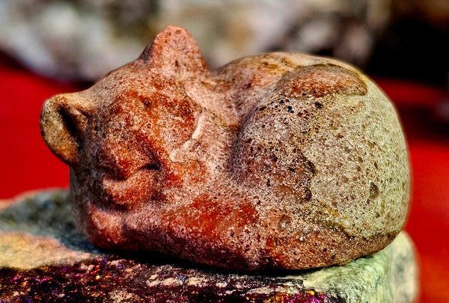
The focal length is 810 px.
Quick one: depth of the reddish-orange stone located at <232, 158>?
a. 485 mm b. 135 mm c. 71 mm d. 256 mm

d

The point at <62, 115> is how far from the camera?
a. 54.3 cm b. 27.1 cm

b

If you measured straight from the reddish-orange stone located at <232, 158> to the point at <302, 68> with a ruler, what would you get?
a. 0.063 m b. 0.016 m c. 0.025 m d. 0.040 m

d

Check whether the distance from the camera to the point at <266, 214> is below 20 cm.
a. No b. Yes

a

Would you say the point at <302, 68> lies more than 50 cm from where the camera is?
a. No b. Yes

a

